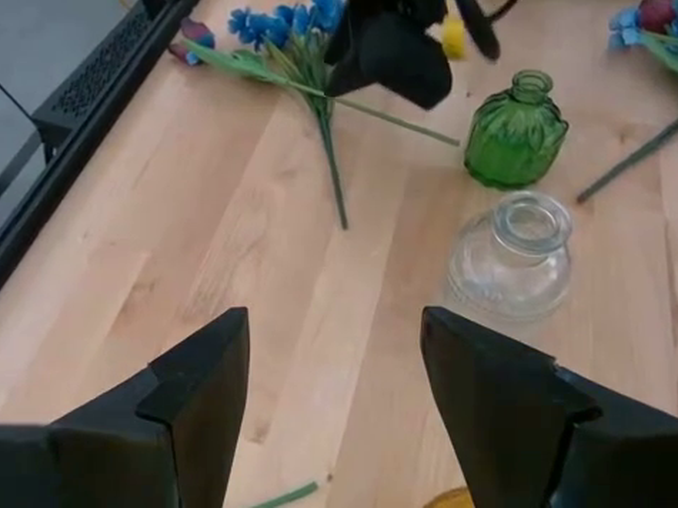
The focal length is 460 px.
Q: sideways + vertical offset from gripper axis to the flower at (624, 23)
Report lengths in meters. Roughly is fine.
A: 0.26 right and 0.11 up
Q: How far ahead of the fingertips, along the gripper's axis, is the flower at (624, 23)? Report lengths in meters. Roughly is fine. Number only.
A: 0.32
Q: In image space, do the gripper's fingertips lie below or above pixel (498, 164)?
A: below
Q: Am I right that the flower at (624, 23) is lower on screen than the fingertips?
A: no
